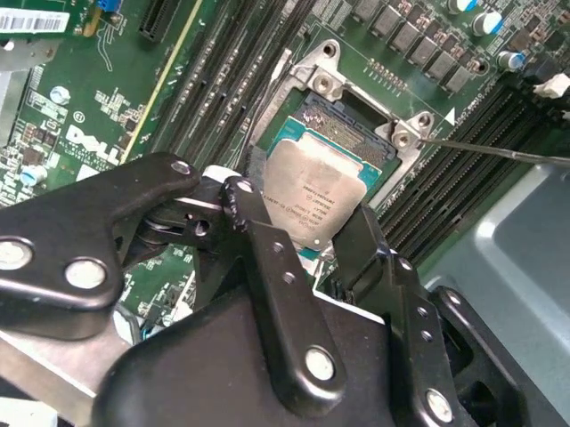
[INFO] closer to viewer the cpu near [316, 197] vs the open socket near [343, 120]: The cpu.
